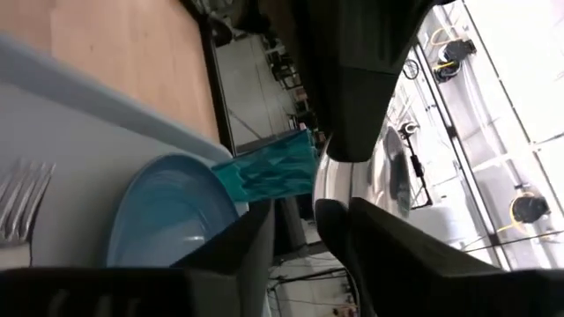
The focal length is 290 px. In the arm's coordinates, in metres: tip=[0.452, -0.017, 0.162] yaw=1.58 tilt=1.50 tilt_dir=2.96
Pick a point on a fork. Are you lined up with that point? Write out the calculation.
Fork: at (24, 181)
Going straight down, the gripper lands at: (311, 207)
Error right in the image ≈ -0.036 m
Error up in the image ≈ 0.051 m
Image right, in the arm's axes = (cos(yaw), sin(yaw)) = (cos(1.58), sin(1.58)) = (-0.009, 1.000)
Image up, in the arm's axes = (-sin(yaw), cos(yaw)) = (-1.000, -0.009)
Move = error right × image right + error up × image up = -0.036 × (-0.009, 1.000) + 0.051 × (-1.000, -0.009) = (-0.051, -0.036) m
Goal = tip + move = (0.452, -0.017) + (-0.051, -0.036) = (0.401, -0.053) m
Length of the move = √((-0.051)² + (-0.036)²) = 0.062 m
Lined up (within 0.02 m)? 0.062 ≥ 0.02, so no
